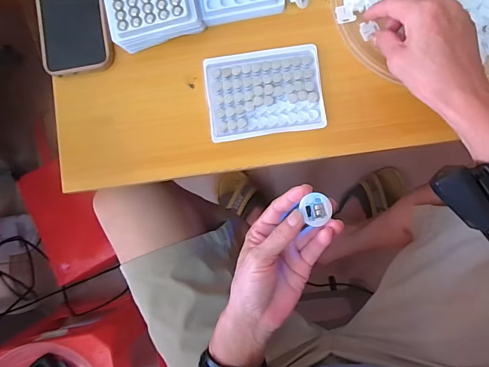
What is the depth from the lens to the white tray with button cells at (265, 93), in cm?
40.4
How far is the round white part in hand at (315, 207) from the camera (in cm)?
35.1
